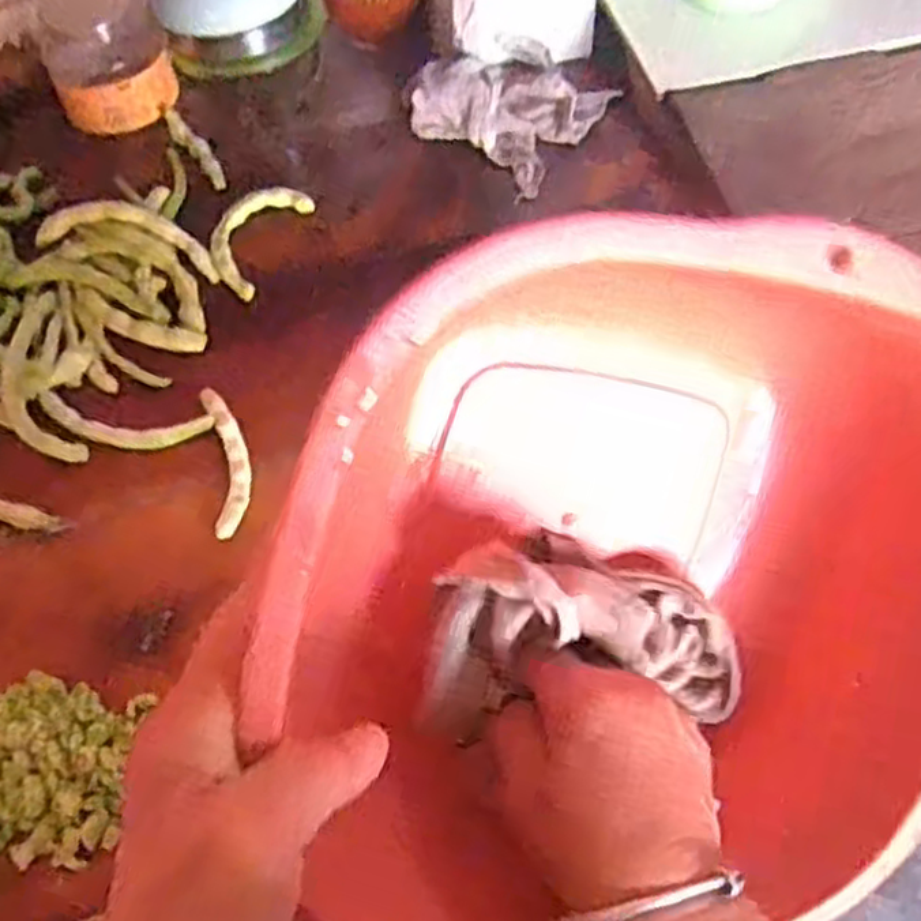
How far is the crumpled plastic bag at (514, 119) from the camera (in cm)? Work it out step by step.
Edges: (433, 60), (577, 145)
True size ≈ 14.9 cm
Size in pixels = √((577 − 433)² + (145 − 60)²) = 167 px
Focal length ≈ 950 px
Distance = focal length × true size ÷ size in pixels = 950 × 14.9 ÷ 167 = 84.8 cm
